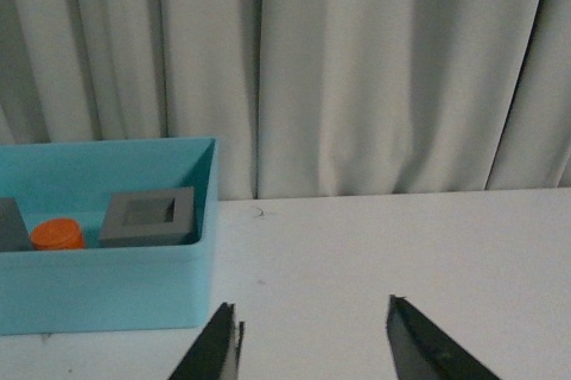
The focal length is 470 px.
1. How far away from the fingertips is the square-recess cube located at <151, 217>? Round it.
16 inches
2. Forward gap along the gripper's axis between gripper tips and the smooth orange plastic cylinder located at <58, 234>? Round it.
12 inches
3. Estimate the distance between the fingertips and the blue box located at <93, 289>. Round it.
14 inches
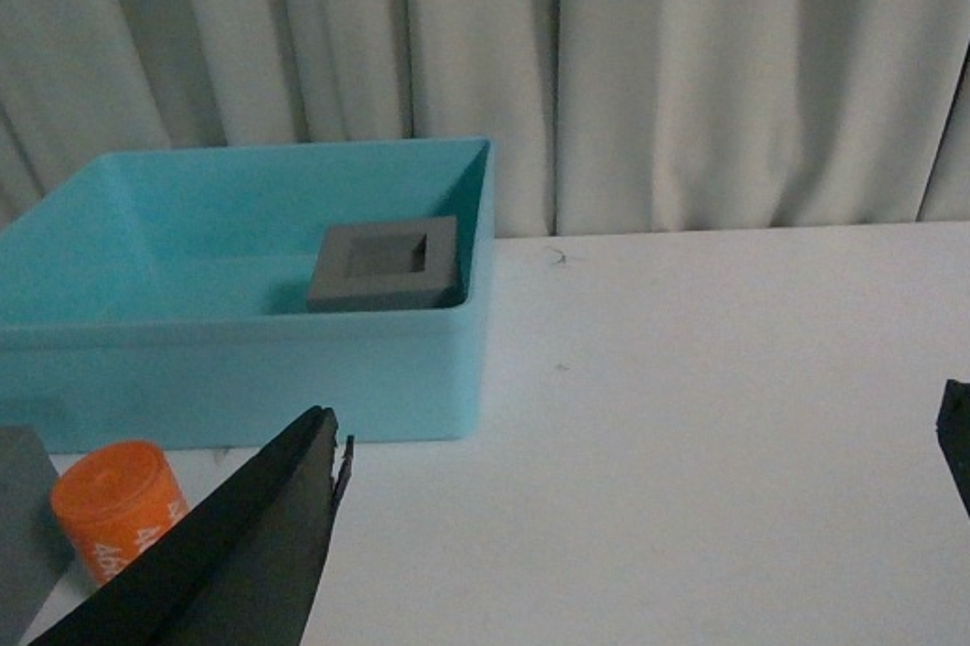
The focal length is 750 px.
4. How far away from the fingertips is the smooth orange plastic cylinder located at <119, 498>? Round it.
12 inches
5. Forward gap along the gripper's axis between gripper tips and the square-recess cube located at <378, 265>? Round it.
13 inches
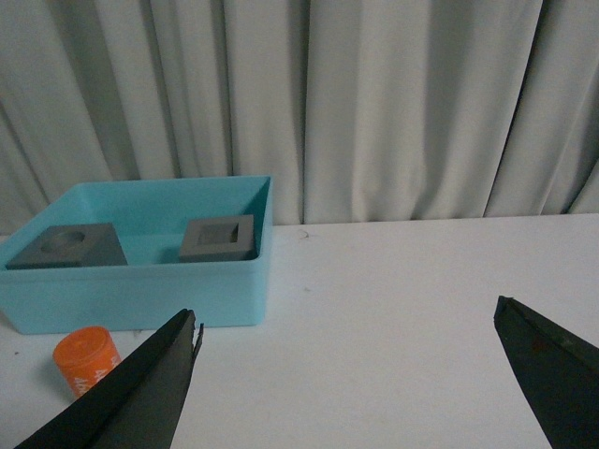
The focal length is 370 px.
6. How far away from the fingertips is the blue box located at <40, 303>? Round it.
18 inches
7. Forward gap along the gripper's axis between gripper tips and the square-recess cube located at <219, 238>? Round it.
13 inches
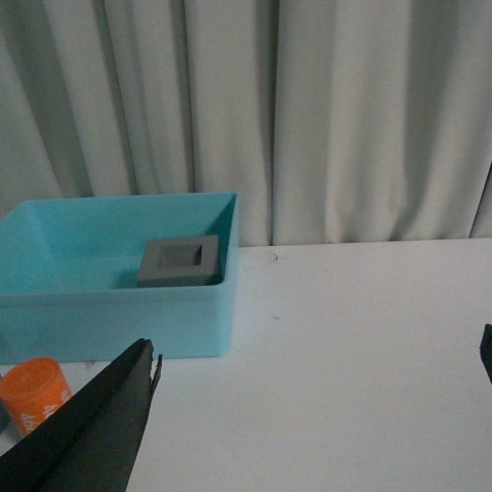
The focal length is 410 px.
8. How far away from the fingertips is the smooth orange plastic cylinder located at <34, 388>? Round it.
12 inches
